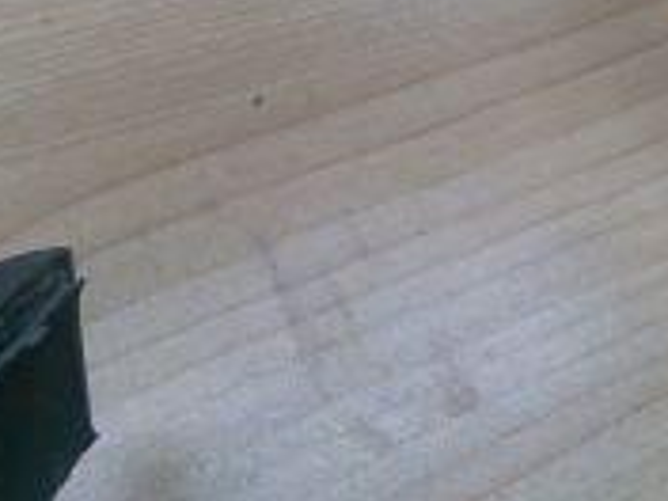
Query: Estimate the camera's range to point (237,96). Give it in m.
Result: Maybe 0.161 m.
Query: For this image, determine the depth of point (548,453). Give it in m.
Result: The camera is 0.134 m from point (548,453).
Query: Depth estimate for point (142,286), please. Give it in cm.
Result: It's 14.3 cm away.
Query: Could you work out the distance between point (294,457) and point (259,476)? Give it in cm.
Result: Somewhere around 0.6 cm.
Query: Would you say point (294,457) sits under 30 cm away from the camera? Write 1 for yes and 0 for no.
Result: 1
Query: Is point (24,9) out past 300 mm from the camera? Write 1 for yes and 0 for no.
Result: 0
